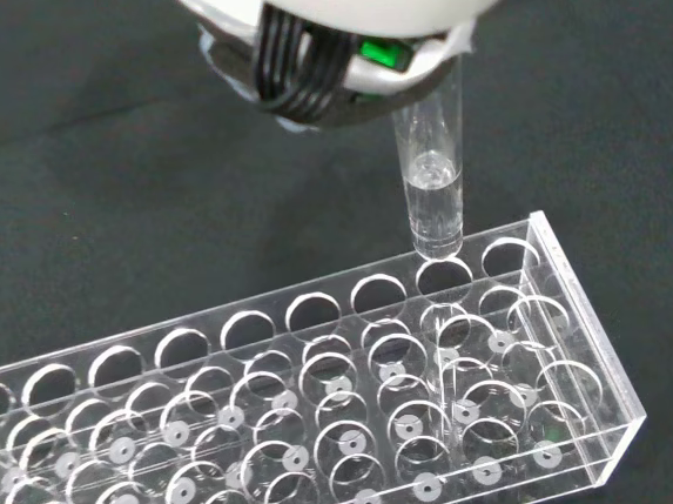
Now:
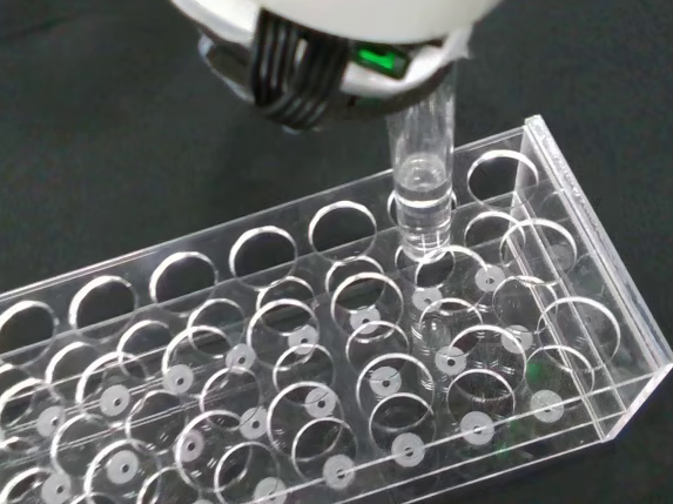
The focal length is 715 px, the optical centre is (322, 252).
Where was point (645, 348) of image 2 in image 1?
[622, 403]
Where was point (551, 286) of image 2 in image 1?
[550, 350]
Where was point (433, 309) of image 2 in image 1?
[452, 366]
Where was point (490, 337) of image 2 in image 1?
[500, 394]
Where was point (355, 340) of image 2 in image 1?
[385, 388]
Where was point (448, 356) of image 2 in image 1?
[462, 407]
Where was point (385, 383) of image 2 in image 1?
[409, 428]
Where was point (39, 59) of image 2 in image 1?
[116, 137]
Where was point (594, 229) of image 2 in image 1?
[584, 306]
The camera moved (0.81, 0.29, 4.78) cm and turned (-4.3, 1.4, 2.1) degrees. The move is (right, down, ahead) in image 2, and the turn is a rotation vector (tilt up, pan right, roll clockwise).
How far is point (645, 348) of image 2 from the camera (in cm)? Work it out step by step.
Same point in image 1: (622, 403)
Lens distortion: small
Corrected for the turn = (622, 403) rotated by (4.3, -1.4, -2.1) degrees = (602, 336)
Disparity in x = 602 - 645 = -43 px
Pixels from centre = 602 - 322 = 280 px
Depth = (focal length * move right - pixels from centre * move ahead) / disparity = (715 * 0.81 - 280 * 4.78) / (-43) = (579.15 - 1338.4) / (-43) = -759.25 / (-43) = 17.7 cm
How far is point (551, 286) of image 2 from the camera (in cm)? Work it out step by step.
Same point in image 1: (550, 350)
Lens distortion: small
Corrected for the turn = (550, 350) rotated by (4.3, -1.4, -2.1) degrees = (532, 287)
Disparity in x = 532 - 551 = -19 px
Pixels from centre = 532 - 322 = 210 px
Depth = (focal length * move right - pixels from centre * move ahead) / disparity = (715 * 0.81 - 210 * 4.78) / (-19) = (579.15 - 1003.8) / (-19) = -424.65 / (-19) = 22.3 cm
